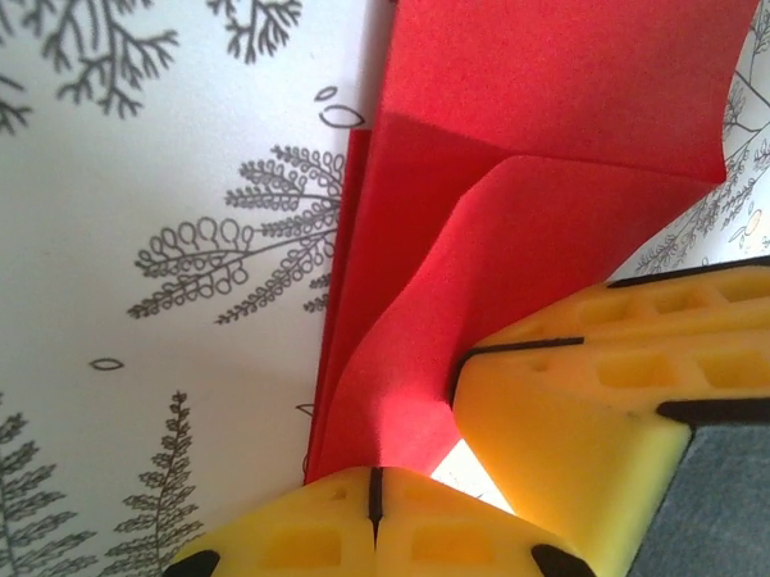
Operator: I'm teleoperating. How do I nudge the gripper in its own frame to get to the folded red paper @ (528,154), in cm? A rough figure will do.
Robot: right: 2, up: 6, forward: 1
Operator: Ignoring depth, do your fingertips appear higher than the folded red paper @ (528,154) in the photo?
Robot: no
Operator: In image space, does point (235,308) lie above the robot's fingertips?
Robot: yes
